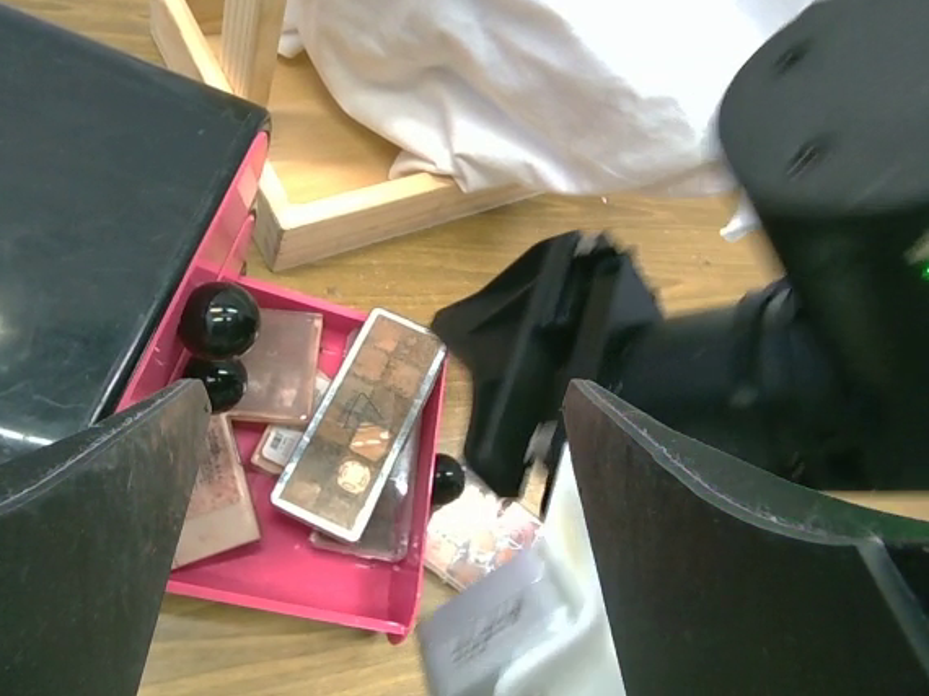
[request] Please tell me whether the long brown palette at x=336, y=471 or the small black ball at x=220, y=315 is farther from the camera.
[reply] The long brown palette.
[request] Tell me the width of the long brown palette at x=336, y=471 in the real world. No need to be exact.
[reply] 5 cm.
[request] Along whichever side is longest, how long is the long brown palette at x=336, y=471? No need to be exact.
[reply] 13 cm.
